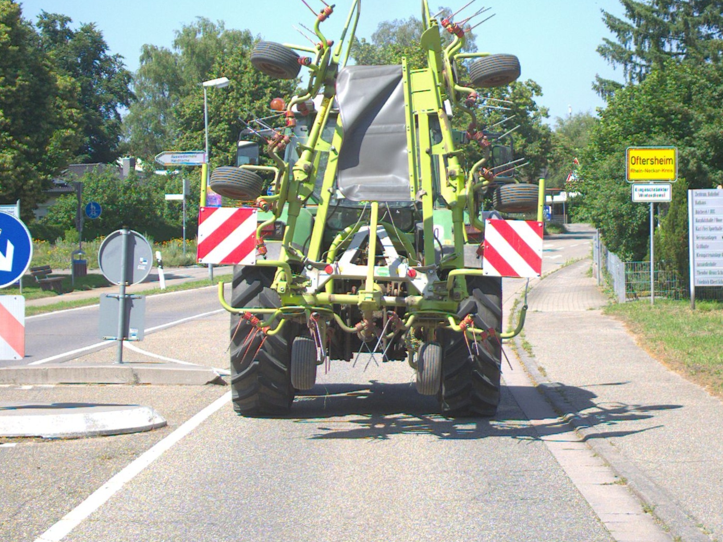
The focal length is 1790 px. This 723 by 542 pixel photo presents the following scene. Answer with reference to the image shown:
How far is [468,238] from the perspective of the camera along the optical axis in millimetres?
13049

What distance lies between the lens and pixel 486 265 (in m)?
14.4

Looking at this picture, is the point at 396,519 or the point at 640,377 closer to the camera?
the point at 396,519

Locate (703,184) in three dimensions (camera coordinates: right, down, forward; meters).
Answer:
(7.58, -1.90, 39.44)

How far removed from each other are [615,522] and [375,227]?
15.7 feet

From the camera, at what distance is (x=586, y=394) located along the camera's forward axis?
1777 cm

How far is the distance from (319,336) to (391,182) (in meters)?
2.87

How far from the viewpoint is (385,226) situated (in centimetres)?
1392

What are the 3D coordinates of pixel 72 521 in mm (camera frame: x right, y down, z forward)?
(-1591, 1370, 9850)

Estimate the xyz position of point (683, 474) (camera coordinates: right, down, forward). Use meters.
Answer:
(2.11, 1.33, 11.71)

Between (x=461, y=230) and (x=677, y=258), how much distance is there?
22061 millimetres

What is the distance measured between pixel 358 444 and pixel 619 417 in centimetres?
288

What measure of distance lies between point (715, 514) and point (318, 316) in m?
3.98

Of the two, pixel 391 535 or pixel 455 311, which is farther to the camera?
pixel 455 311

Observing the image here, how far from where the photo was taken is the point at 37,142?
58.0 m

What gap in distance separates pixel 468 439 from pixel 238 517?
4410mm

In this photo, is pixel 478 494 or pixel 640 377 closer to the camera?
pixel 478 494

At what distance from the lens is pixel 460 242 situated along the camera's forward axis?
1458cm

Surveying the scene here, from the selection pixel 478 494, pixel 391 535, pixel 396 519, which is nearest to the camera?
pixel 391 535

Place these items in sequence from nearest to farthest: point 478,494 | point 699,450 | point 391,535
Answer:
point 391,535 → point 478,494 → point 699,450

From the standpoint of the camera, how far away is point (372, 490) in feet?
36.6

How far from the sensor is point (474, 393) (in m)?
14.6

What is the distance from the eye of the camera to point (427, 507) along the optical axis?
1060 centimetres
